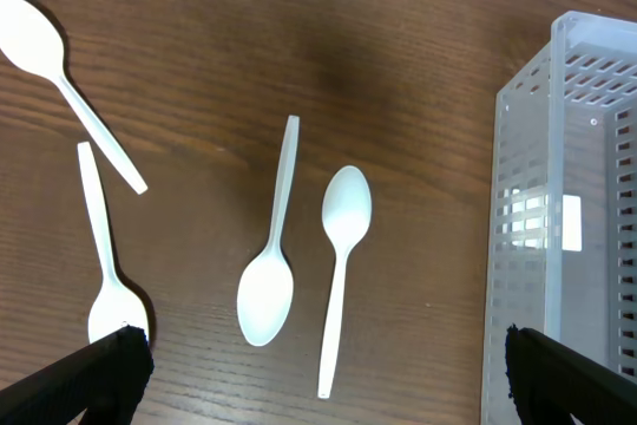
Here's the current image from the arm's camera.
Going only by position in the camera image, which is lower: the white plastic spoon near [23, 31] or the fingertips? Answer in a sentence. The fingertips are lower in the camera image.
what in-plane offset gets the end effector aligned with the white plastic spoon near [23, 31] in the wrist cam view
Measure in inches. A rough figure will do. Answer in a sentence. Translate 9 inches to the left and 3 inches up.
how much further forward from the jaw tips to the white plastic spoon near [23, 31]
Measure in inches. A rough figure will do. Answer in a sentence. It's 9 inches.
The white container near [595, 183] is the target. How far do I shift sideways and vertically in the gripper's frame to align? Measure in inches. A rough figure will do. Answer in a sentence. In the gripper's frame, pointing the fingers straight at the white container near [595, 183] calls for a shift of 9 inches to the right and 2 inches down.
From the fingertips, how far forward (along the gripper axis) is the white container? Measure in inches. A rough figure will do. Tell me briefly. 9 inches or so.
